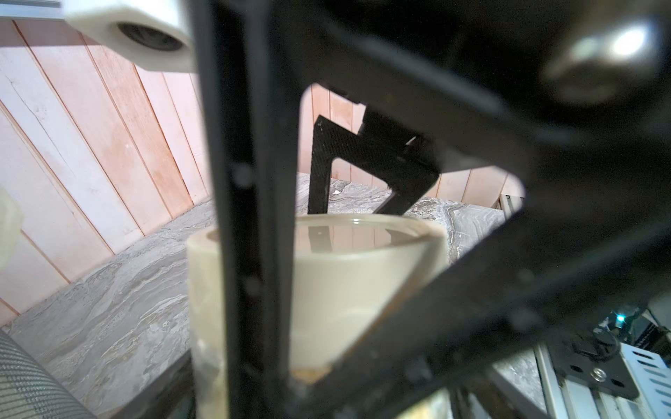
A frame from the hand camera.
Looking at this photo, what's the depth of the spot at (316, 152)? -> Roughly 111 mm from the viewpoint.
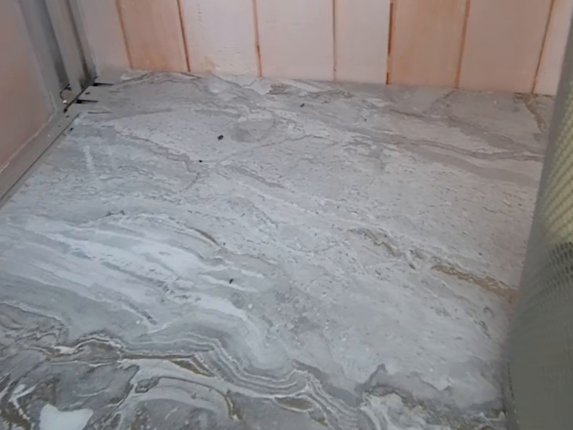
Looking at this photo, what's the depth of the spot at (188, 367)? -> Roughly 258 mm from the viewpoint.
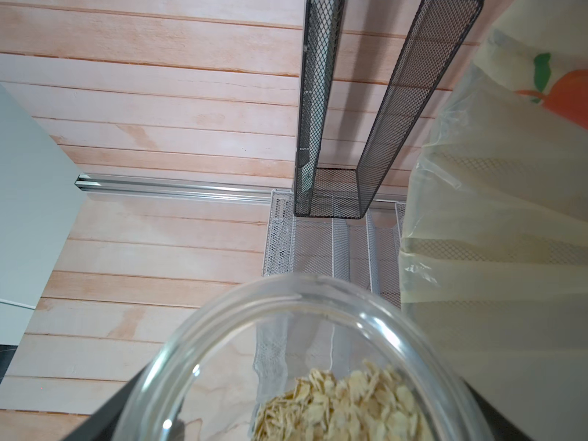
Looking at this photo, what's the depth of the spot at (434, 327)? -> Roughly 193 mm from the viewpoint.
